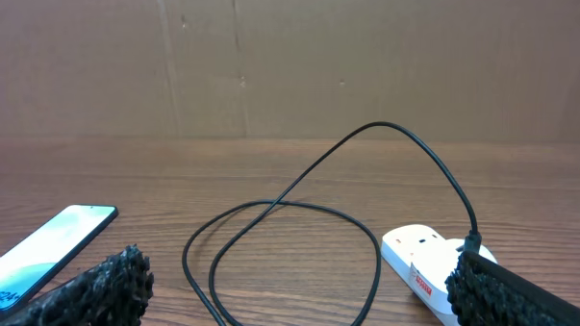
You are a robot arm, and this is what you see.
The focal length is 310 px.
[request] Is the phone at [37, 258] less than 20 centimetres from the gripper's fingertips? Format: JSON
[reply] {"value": false}
